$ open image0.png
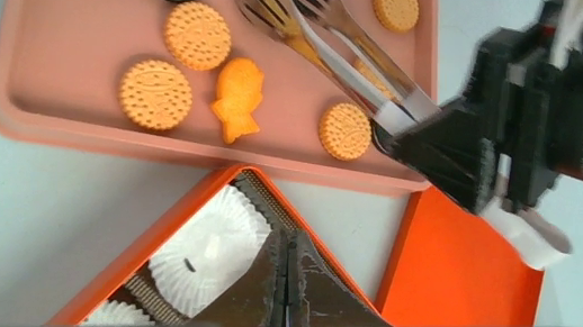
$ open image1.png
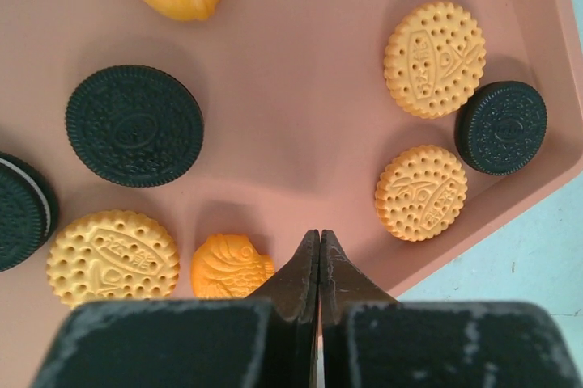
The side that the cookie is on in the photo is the right.
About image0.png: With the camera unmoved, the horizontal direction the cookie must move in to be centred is right.
